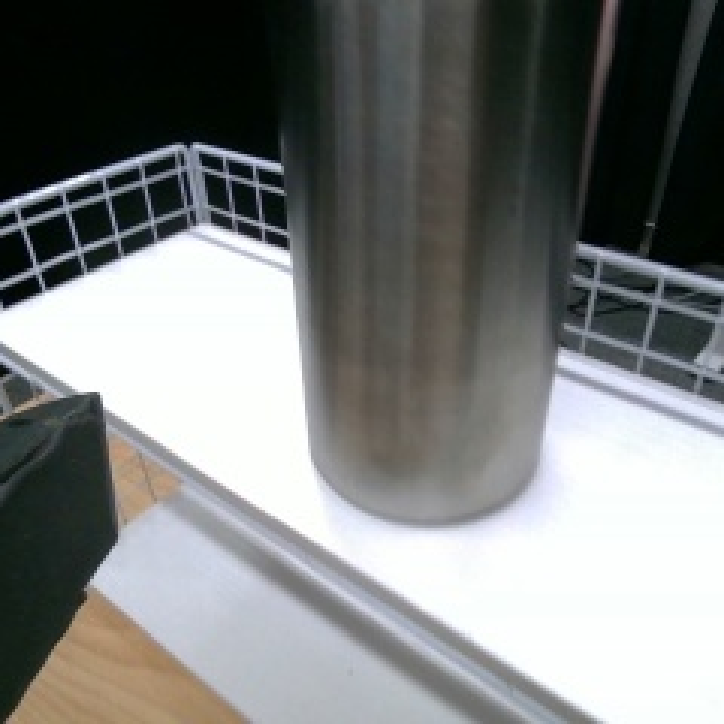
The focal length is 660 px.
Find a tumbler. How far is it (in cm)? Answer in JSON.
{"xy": [420, 257], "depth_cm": 16.9}
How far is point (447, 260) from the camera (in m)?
0.169
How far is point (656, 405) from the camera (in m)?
0.275
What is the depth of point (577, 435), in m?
0.259
